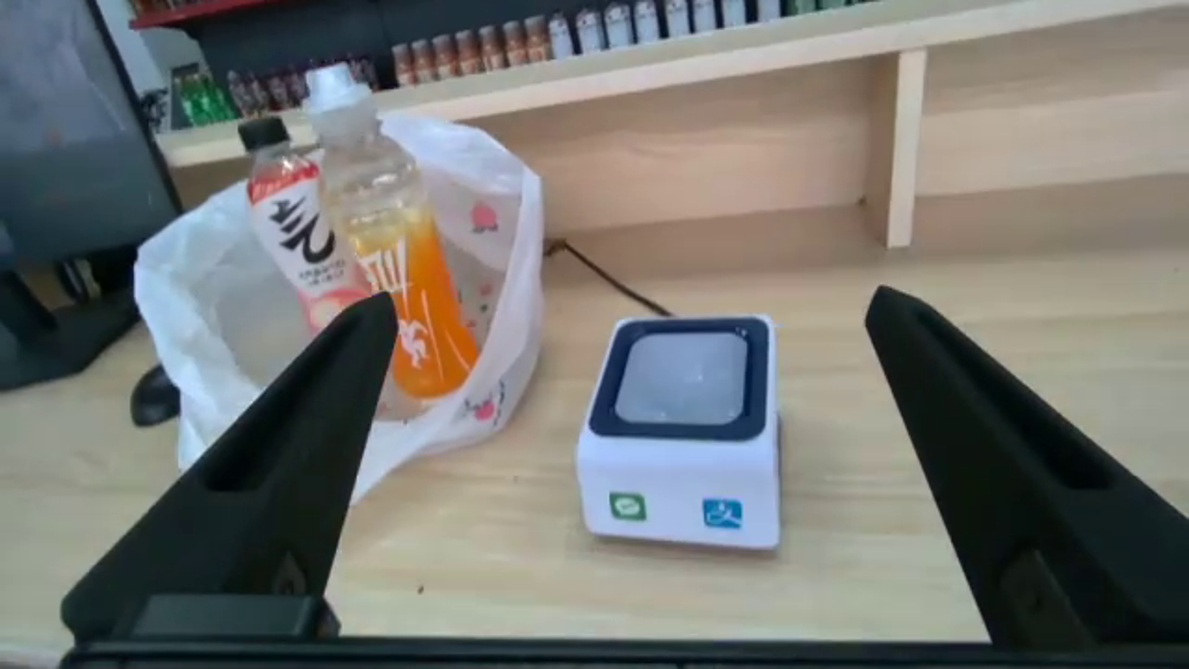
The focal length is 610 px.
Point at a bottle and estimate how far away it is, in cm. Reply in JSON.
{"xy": [378, 212], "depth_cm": 34.2}
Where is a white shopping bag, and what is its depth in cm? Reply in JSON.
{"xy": [216, 298], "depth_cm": 45.4}
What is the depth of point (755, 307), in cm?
44.9
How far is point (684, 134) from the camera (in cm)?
55.9
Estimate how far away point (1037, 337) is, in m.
0.36
